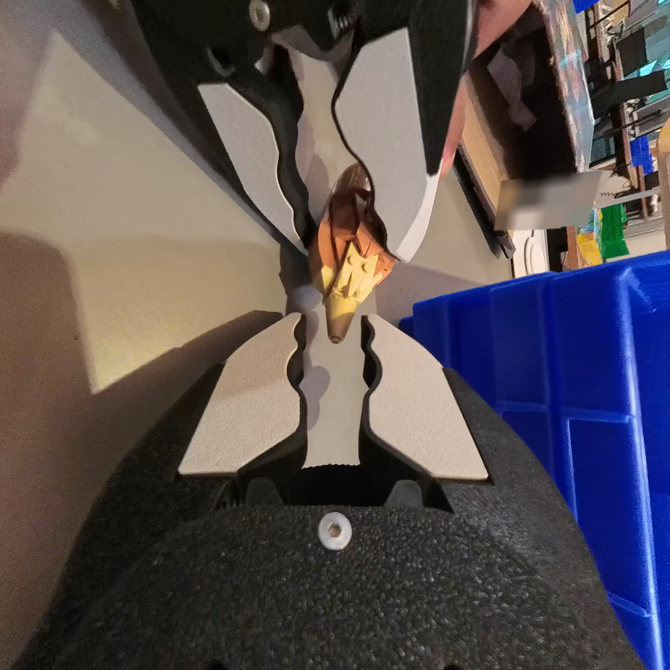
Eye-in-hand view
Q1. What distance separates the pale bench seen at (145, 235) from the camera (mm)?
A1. 120 mm

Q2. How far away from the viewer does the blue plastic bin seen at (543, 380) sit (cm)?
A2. 13.7 cm

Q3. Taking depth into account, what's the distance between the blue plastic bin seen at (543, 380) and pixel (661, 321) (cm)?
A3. 28.6 cm

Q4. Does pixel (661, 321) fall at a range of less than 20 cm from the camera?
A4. no

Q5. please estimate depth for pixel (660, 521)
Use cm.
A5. 25.2 cm

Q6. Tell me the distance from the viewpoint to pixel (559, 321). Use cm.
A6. 13.3 cm

